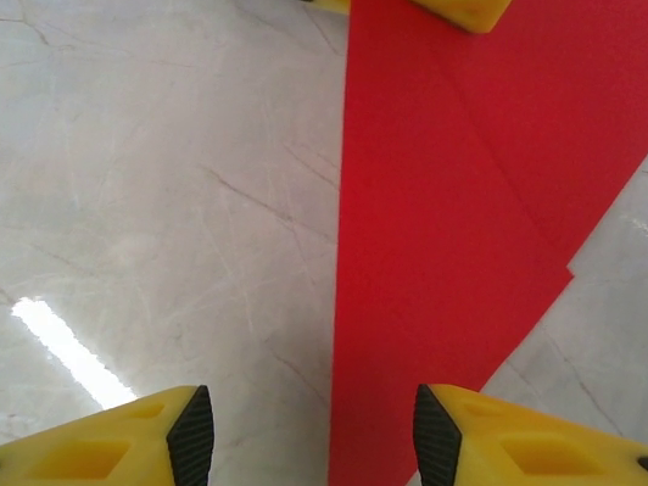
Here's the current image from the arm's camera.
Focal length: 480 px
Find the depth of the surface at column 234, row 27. Approximately 13.8 cm
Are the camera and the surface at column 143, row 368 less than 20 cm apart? Yes
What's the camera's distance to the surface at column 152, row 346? Approximately 12.4 cm
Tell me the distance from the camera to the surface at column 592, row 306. Approximately 12.3 cm
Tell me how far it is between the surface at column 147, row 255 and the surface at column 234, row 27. Approximately 7.1 cm
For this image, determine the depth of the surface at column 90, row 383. Approximately 12.3 cm
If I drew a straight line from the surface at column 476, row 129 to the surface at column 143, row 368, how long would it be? Approximately 10.8 cm
